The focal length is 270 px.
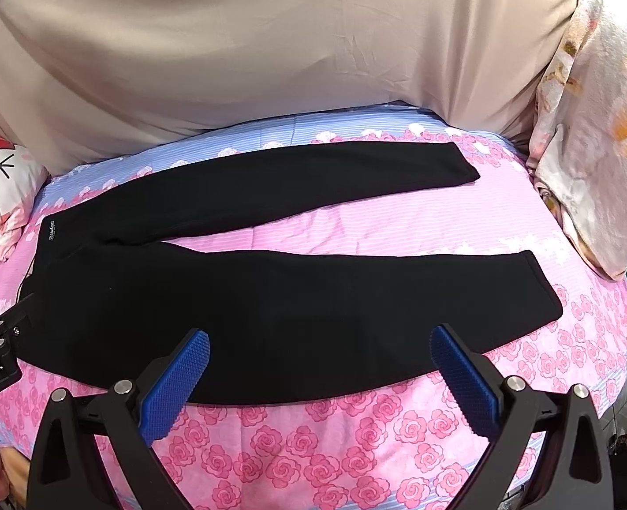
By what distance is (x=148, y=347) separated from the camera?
0.268 metres

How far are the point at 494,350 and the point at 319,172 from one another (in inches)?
14.00

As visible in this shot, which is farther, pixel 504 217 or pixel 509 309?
pixel 504 217

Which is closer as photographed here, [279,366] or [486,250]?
[279,366]

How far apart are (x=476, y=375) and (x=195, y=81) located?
1.692 ft

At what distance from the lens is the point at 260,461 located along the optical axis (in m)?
0.203

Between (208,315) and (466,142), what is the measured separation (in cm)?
56.1

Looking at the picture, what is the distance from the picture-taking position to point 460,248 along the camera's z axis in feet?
1.103

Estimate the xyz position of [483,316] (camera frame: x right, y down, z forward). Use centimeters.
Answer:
(20.0, 7.3, 27.2)

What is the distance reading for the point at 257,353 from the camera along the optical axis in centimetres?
26.7

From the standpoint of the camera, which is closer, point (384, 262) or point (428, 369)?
point (428, 369)

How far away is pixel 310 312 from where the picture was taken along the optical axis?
291 mm

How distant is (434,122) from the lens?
0.507 meters

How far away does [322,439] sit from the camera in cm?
21.7

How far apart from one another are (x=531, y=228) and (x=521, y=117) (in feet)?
0.993

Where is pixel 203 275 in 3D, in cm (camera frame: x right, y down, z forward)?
(-13.7, 2.6, 32.0)

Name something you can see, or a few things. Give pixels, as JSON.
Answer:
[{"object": "floral blanket", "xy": [602, 129]}]

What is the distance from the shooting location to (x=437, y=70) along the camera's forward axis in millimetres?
397
